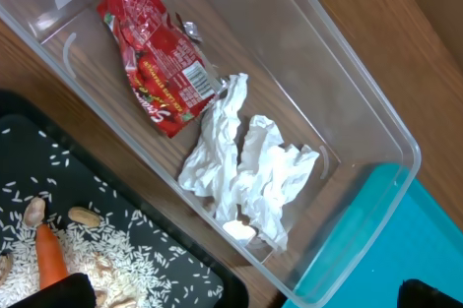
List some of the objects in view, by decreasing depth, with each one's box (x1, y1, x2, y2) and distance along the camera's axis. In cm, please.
- crumpled white tissue: [232, 115, 319, 250], 32.1 cm
- crumpled white tissue: [178, 74, 248, 224], 29.7 cm
- red snack wrapper: [98, 0, 216, 138], 28.1 cm
- orange carrot: [35, 223, 68, 289], 24.4 cm

